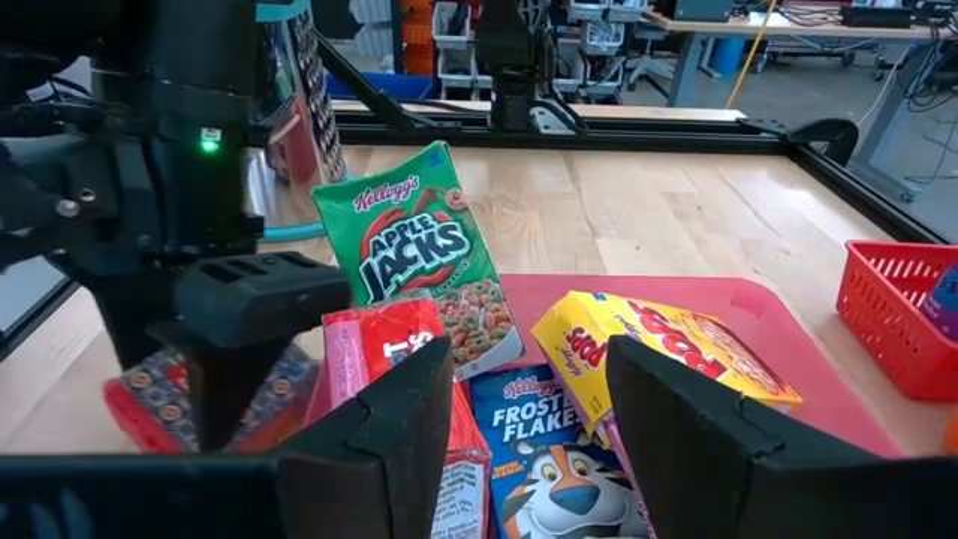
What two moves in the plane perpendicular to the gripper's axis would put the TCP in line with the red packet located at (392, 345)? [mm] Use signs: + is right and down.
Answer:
-41, 25
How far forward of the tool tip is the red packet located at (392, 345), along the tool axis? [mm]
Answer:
49
